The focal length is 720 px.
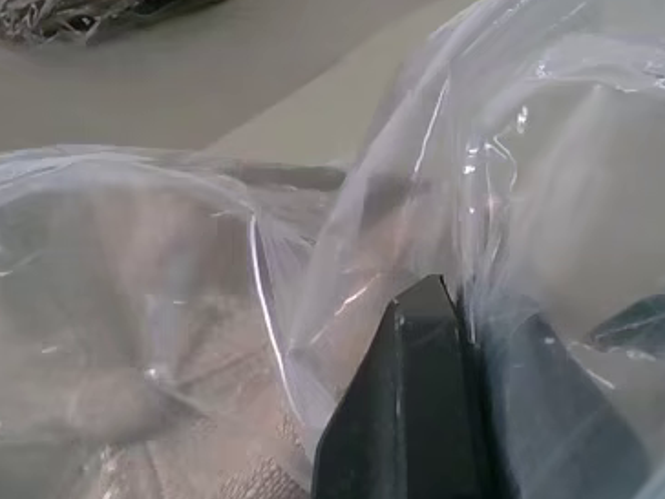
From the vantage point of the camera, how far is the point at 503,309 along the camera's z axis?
8.0 centimetres

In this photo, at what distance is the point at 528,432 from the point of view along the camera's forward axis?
63mm

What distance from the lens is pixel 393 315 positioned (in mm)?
78

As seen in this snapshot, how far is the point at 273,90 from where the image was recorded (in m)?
0.34

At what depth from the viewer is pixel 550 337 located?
0.234 feet

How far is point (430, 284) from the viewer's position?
8.6 centimetres

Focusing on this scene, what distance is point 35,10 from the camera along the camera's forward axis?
0.35 metres

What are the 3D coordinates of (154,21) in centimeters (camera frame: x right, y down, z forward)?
(-9.3, -12.0, 38.8)

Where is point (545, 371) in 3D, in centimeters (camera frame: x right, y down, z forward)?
(2.0, 1.2, 6.7)

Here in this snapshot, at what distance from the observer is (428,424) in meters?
0.06

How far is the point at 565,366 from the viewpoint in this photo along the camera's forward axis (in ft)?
0.22

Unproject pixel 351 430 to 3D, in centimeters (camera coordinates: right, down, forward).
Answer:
(0.2, 1.7, 6.7)
